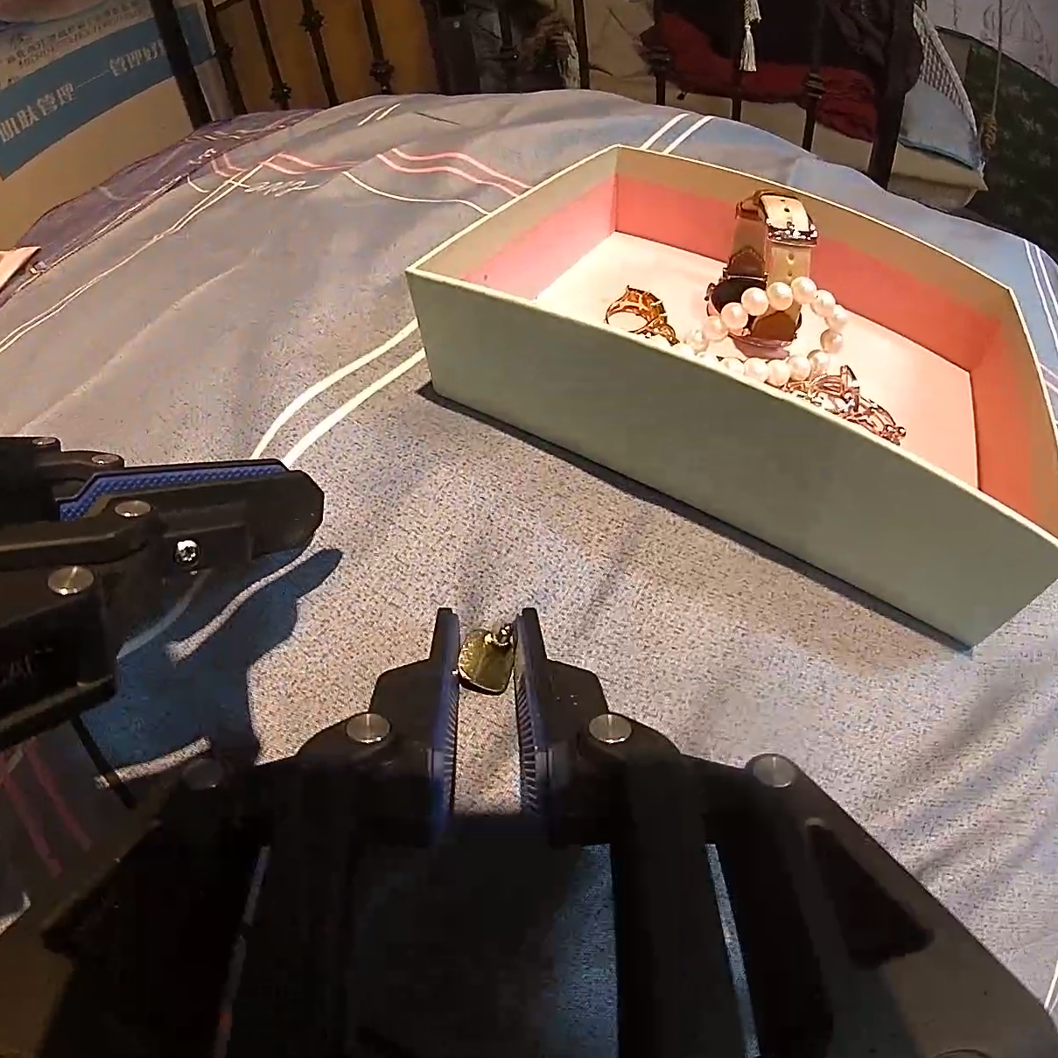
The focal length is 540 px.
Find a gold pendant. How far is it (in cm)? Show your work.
Position in the image: (487, 660)
Edges: (485, 694), (488, 626)
Span in pixels = sqrt((488 - 485)^2 + (694 - 626)^2) = 68 px
Actual span ≈ 1.6 cm
Depth = focal length * actual span / span in pixels = 540 * 1.6 / 68 = 12.7 cm
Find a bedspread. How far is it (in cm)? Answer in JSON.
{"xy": [659, 620], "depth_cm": 12.3}
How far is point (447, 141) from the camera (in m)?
0.319
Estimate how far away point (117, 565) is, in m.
0.070
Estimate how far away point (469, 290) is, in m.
0.138
